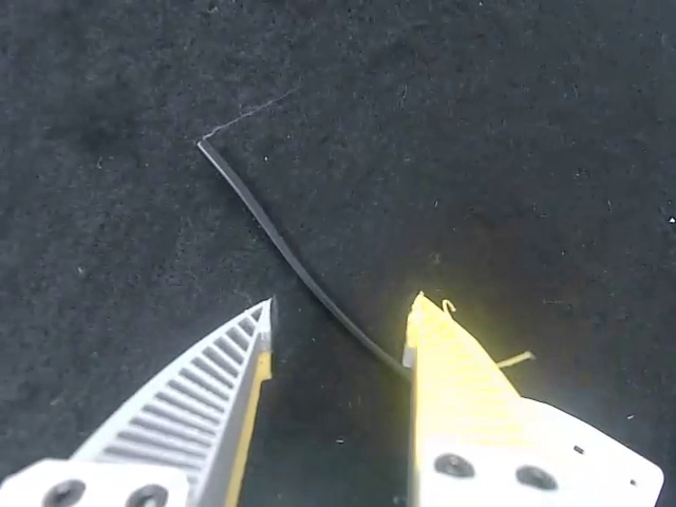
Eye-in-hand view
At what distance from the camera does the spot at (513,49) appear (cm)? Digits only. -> 18.7
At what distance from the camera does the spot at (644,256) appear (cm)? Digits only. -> 18.5
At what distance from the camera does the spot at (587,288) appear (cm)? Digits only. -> 17.8
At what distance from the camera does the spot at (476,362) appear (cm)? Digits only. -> 9.6
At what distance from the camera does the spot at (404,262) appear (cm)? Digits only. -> 16.5
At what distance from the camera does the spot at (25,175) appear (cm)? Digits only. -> 14.5
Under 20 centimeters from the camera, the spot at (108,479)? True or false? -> true
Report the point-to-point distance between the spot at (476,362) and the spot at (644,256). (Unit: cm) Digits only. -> 13.0
